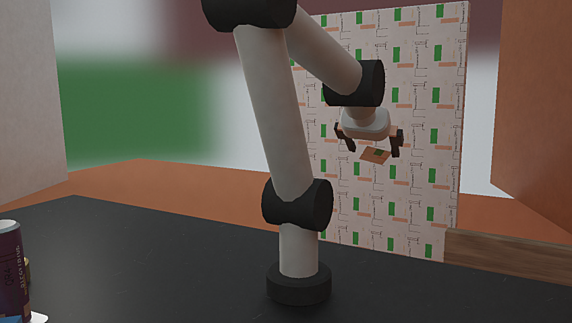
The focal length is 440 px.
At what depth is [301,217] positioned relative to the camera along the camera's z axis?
583 mm

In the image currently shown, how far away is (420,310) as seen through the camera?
589mm

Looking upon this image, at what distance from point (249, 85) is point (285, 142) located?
0.267 feet

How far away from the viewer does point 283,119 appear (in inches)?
20.61

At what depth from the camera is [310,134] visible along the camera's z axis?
2047mm

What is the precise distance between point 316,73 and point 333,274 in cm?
31.9

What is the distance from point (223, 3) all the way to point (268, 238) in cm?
51.9

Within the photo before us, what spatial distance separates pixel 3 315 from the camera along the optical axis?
53.5cm

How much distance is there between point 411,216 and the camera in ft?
6.131

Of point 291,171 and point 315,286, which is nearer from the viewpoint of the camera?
point 291,171

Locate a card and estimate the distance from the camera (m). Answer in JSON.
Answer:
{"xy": [375, 155], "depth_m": 0.943}

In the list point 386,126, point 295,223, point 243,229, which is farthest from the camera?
point 243,229

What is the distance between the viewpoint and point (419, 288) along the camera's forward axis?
2.137 feet

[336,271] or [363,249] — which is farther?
[363,249]

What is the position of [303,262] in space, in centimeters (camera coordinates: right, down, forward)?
(2.5, 14.0, 60.8)

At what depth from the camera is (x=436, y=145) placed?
1771mm

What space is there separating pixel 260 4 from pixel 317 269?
1.221 feet

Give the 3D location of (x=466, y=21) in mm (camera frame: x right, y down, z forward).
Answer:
(672, -521, 1643)
